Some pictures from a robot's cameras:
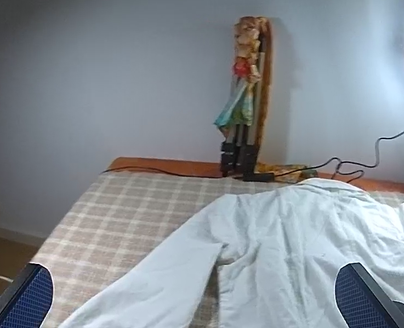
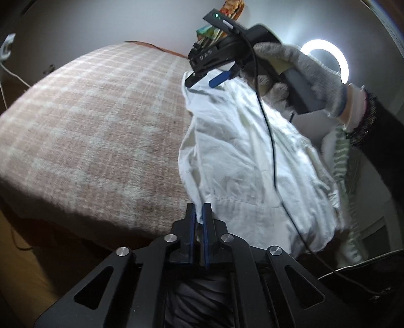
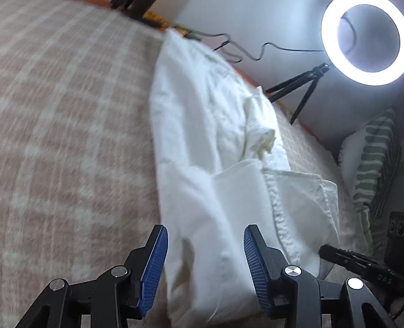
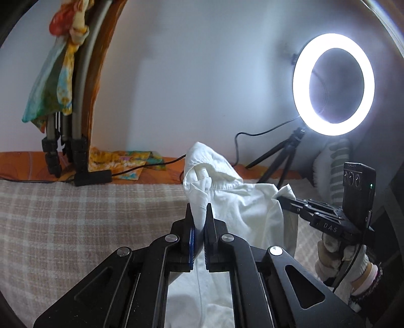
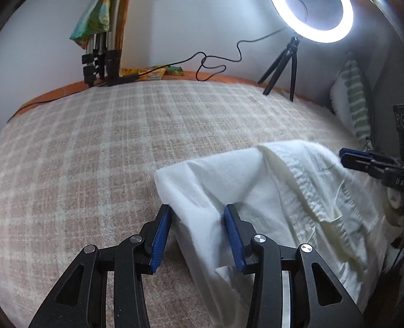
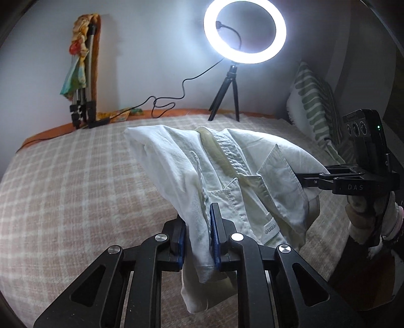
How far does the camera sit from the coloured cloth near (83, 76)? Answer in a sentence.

The range from the camera to the coloured cloth near (83, 76) is 25.9 centimetres.

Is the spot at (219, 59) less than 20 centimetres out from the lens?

nope

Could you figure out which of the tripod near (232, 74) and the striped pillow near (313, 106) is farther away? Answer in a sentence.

Ranking the tripod near (232, 74) and the striped pillow near (313, 106) by depth, the farther comes out as the striped pillow.

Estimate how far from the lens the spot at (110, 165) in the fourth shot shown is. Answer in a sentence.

Looking through the camera, the spot at (110, 165) in the fourth shot shown is about 25.3 centimetres away.

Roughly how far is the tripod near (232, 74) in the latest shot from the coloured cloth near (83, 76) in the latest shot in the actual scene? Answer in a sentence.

Between the tripod near (232, 74) in the latest shot and the coloured cloth near (83, 76) in the latest shot, the distance is 44.9 centimetres.

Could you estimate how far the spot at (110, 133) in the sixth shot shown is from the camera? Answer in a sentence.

Looking through the camera, the spot at (110, 133) in the sixth shot shown is about 34.7 centimetres away.

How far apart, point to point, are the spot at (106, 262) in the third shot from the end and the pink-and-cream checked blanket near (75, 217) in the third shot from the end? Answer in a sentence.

Between the spot at (106, 262) in the third shot from the end and the pink-and-cream checked blanket near (75, 217) in the third shot from the end, the distance is 17.7 centimetres.

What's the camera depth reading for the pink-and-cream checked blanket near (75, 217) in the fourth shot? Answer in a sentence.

From where the picture was taken, the pink-and-cream checked blanket near (75, 217) in the fourth shot is about 16.2 centimetres away.

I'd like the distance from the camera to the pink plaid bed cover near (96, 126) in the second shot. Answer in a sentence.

Looking through the camera, the pink plaid bed cover near (96, 126) in the second shot is about 12.1 centimetres away.

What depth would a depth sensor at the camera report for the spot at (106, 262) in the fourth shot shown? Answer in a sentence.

Seen from the camera, the spot at (106, 262) in the fourth shot shown lies at a depth of 5.2 centimetres.

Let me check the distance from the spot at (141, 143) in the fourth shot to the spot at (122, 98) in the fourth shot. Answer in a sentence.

The 3D distance between the spot at (141, 143) in the fourth shot and the spot at (122, 98) in the fourth shot comes to 10.6 centimetres.

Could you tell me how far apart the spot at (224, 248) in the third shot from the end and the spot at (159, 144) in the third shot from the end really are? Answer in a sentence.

The Euclidean distance from the spot at (224, 248) in the third shot from the end to the spot at (159, 144) in the third shot from the end measures 27.8 centimetres.

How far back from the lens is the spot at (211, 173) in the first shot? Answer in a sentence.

In camera coordinates, the spot at (211, 173) in the first shot has a depth of 72.0 centimetres.

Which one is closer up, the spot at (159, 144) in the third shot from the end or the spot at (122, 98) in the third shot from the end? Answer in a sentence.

Of the spot at (159, 144) in the third shot from the end and the spot at (122, 98) in the third shot from the end, the lower depth value goes to the spot at (122, 98) in the third shot from the end.

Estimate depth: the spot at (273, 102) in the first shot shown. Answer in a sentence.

The spot at (273, 102) in the first shot shown sits 70.6 centimetres from the camera.

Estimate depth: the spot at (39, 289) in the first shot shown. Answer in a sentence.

The depth of the spot at (39, 289) in the first shot shown is 9.6 centimetres.

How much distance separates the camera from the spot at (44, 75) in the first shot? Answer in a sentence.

The depth of the spot at (44, 75) in the first shot is 73.5 centimetres.

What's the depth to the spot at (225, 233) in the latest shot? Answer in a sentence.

The photo places the spot at (225, 233) in the latest shot at a depth of 8.0 centimetres.

